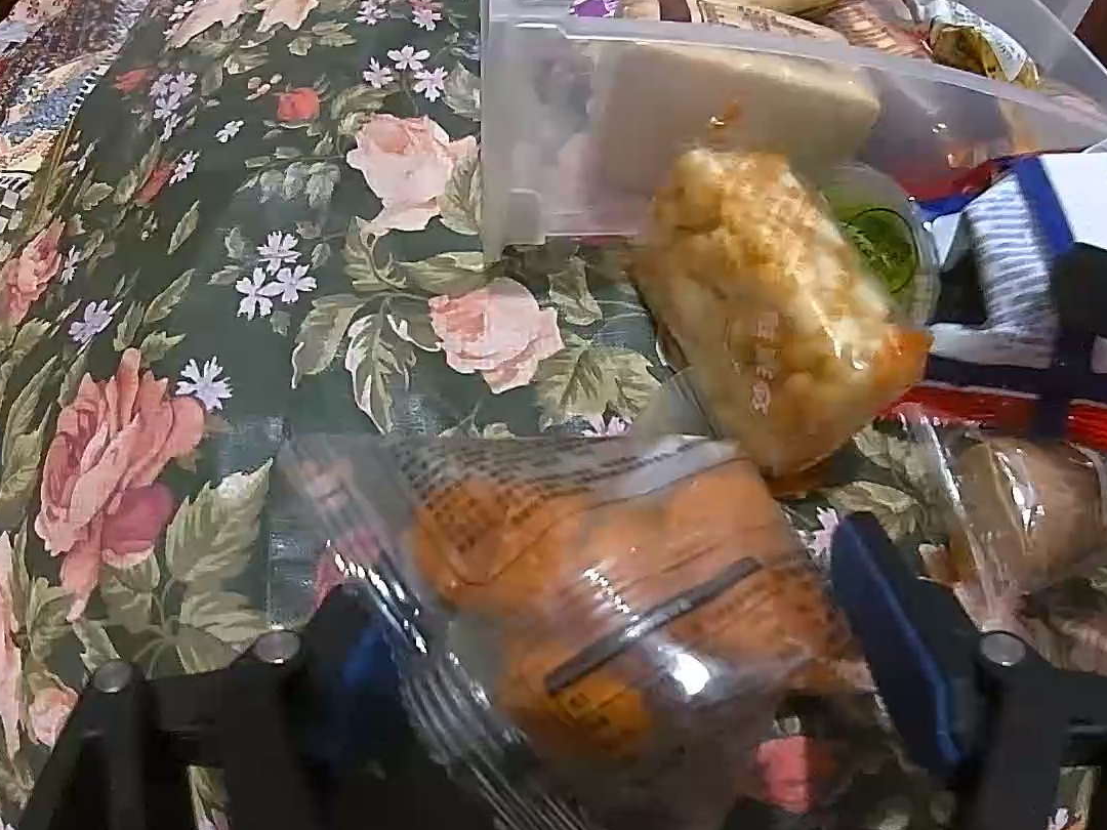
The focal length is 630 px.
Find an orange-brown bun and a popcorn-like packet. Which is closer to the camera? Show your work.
Orange-brown bun: pixel (632, 618), depth: about 8.3 cm
Popcorn-like packet: pixel (776, 319), depth: about 12.6 cm
Depths: 8.3 < 12.6
Closer: orange-brown bun
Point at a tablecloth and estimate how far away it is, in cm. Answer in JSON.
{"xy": [130, 360], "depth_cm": 11.8}
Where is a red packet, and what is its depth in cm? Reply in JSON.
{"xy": [1104, 426], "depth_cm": 12.0}
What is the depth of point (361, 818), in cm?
8.2
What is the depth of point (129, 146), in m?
0.180
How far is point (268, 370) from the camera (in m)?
0.126
